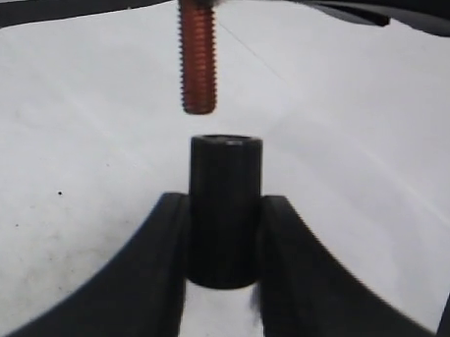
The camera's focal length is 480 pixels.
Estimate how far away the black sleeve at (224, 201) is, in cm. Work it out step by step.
Actual size ≈ 3.4 cm
Edge pixels: (221, 289), (227, 135)
Apparent size = √((227 − 221)² + (289 − 135)²) = 154 px
Distance = focal length × actual size ÷ apparent size = 480 × 3.4 ÷ 154 = 10.6 cm
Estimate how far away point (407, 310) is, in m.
0.548
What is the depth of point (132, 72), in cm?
62.8
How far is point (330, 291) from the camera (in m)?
0.076
